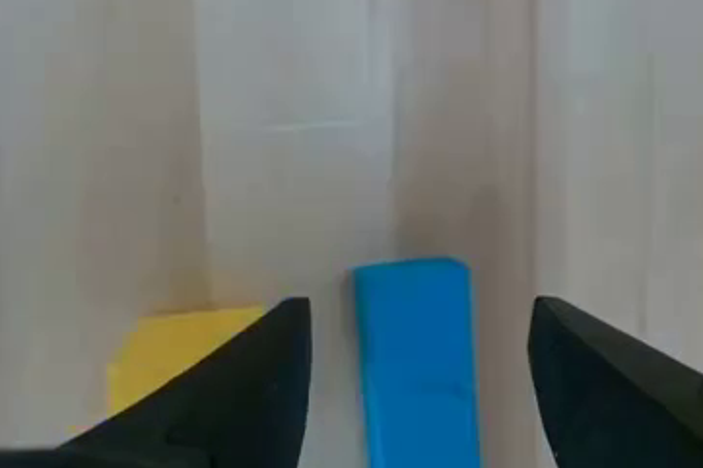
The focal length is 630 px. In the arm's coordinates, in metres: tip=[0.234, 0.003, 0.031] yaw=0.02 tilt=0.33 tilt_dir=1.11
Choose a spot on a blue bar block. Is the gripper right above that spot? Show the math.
Blue bar block: pixel (418, 401)
Going straight down, the gripper lands at: (393, 297)
Offset right in the picture ≈ 0.006 m
Offset up in the picture ≈ -0.024 m
Picture right, in the arm's axes = (cos(yaw), sin(yaw)) = (cos(0.02), sin(0.02)) = (1.000, 0.020)
Picture up, in the arm's axes = (-sin(yaw), cos(yaw)) = (-0.020, 1.000)
Move = offset right * picture right + offset up * picture up = 0.006 * (1.000, 0.020) + (-0.024) * (-0.020, 1.000) = (0.006, -0.024) m
New position = tip + move = (0.234, 0.003) + (0.006, -0.024) = (0.240, -0.021) m
Length of the move = sqrt(0.006^2 + (-0.024)^2) = 0.025 m
Lined up (within 0.02 m)? 0.025 >= 0.02, so no
